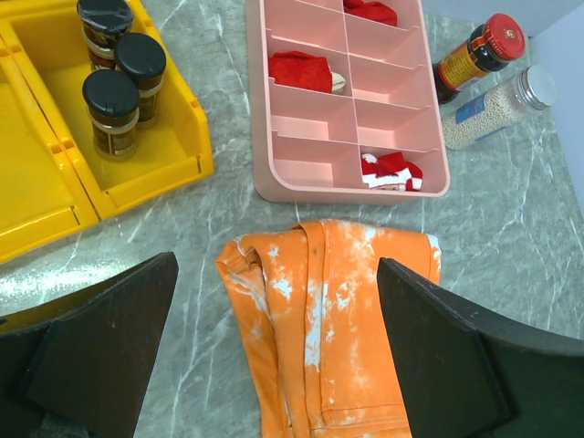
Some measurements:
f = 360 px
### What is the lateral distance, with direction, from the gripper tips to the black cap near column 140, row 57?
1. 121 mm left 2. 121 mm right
1. 121 mm left

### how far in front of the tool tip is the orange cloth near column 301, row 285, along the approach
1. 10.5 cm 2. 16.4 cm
1. 10.5 cm

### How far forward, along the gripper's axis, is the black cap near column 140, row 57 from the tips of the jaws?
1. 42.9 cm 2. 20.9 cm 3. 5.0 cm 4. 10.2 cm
2. 20.9 cm

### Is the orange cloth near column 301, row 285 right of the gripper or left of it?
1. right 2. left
1. right

